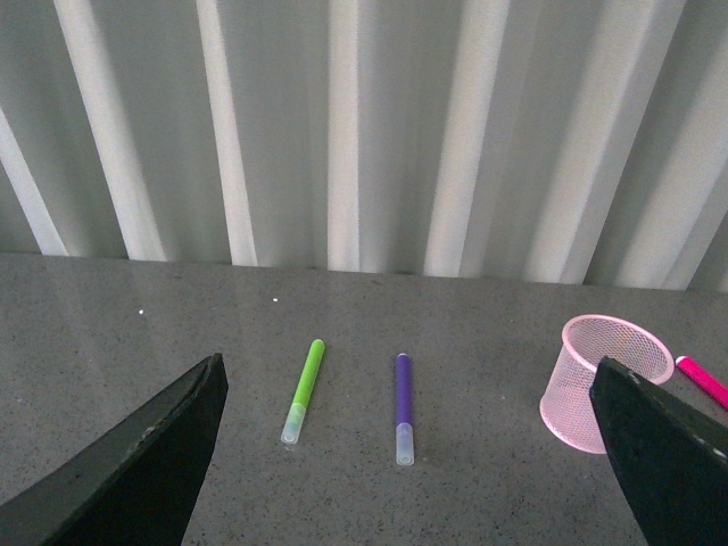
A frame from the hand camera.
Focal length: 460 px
Question: Operator question: how far should I jog the arm left/right and up/down to center on the cup at (571, 396) in cm?
Answer: Right 17.7 centimeters, down 22.3 centimeters.

Question: Operator question: how far should I jog the arm left/right and up/down to center on the purple pen at (404, 405) in cm?
Answer: Right 3.2 centimeters, down 26.4 centimeters.

